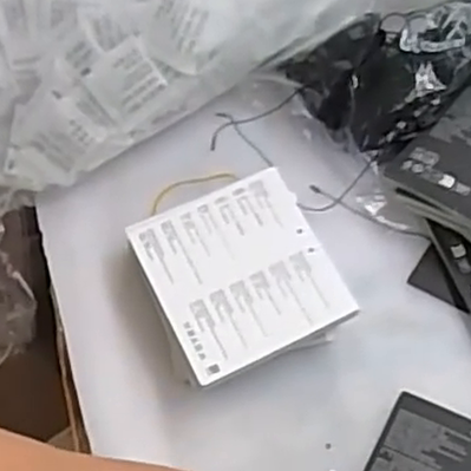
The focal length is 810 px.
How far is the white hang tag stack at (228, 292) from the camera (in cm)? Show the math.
Endpoints: (165, 326), (328, 253)
Real size ≈ 9.7 cm
Apparent size = sqrt((328 - 165)^2 + (326 - 253)^2) = 179 px
Depth = focal length * real size / apparent size = 810 * 9.7 / 179 = 43.9 cm
